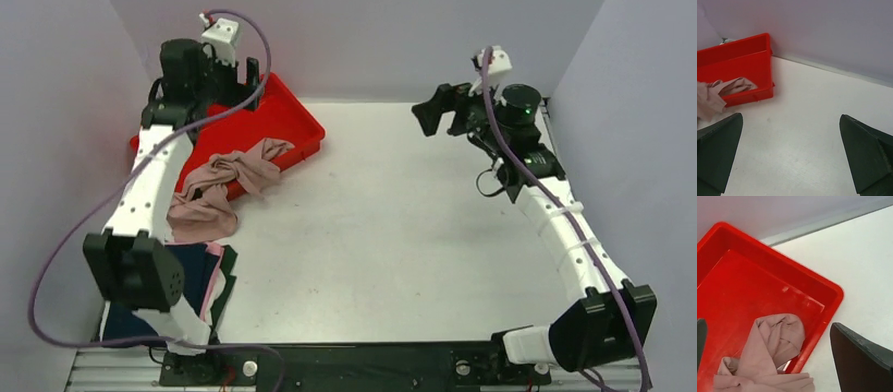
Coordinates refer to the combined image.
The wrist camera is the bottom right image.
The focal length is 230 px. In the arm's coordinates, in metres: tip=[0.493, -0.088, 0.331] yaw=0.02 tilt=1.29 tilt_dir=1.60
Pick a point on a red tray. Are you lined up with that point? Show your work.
Red tray: pixel (735, 274)
Going straight down, the gripper lands at: (778, 369)
Offset right in the image ≈ -0.097 m
Offset up in the image ≈ 0.205 m
Image right, in the arm's axes = (cos(yaw), sin(yaw)) = (cos(0.02), sin(0.02)) = (1.000, 0.020)
Image up, in the arm's axes = (-sin(yaw), cos(yaw)) = (-0.020, 1.000)
Move = offset right · image right + offset up · image up = -0.097 · (1.000, 0.020) + 0.205 · (-0.020, 1.000) = (-0.101, 0.203) m
New position = tip + move = (0.493, -0.088) + (-0.101, 0.203) = (0.392, 0.115) m
Length of the move = √((-0.101)² + 0.203²) = 0.227 m
Lined up (within 0.02 m)? 0.227 ≥ 0.02, so no
